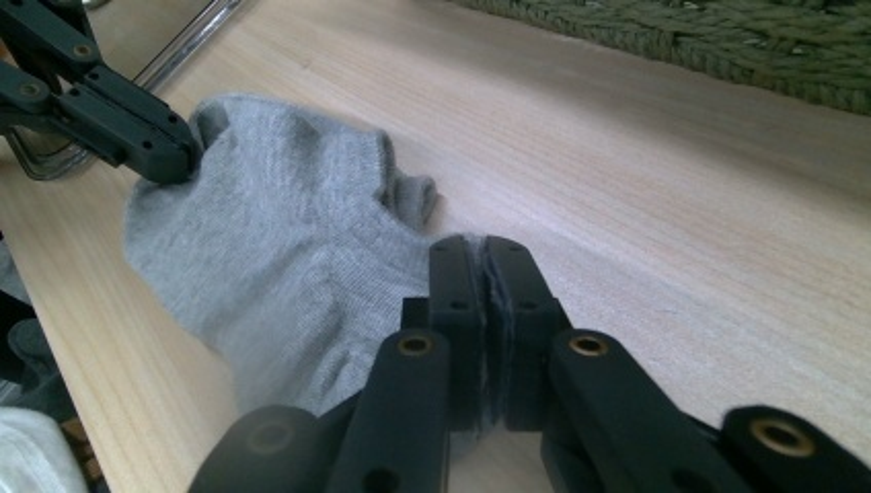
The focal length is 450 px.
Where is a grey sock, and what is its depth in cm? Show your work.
Position in the image: (276, 247)
Edge pixels: (206, 339), (372, 133)
Size in pixels = sqrt((372 - 206)^2 + (339 - 133)^2) = 265 px
Real size: about 8.2 cm
Distance from the camera = focal length * real size / size in pixels = 450 * 8.2 / 265 = 13.9 cm
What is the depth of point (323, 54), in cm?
18.9
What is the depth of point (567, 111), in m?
0.134
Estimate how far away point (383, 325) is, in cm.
10.7
